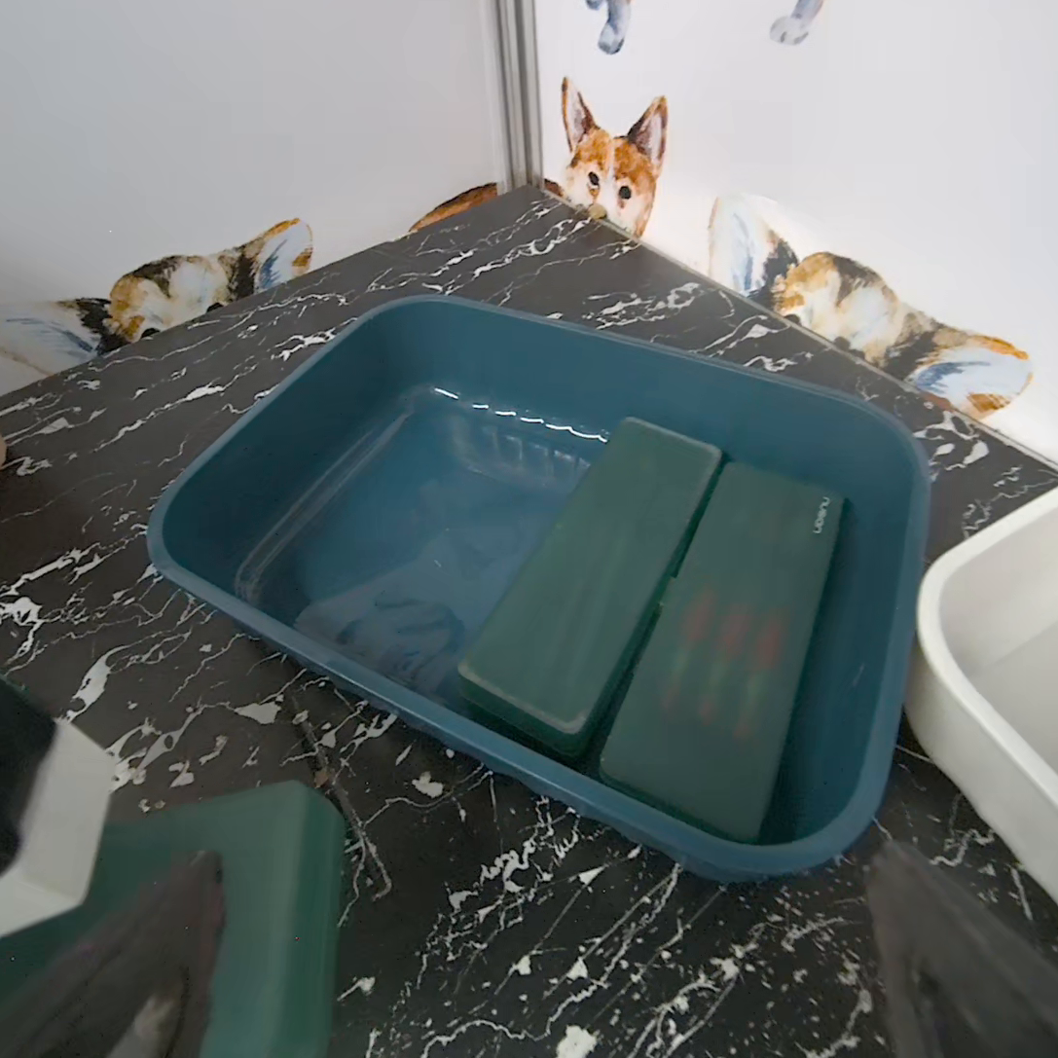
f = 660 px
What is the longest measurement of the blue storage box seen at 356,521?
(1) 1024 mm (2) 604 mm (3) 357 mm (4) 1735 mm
(3)
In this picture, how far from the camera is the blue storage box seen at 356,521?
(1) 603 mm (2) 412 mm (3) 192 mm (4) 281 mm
(2)
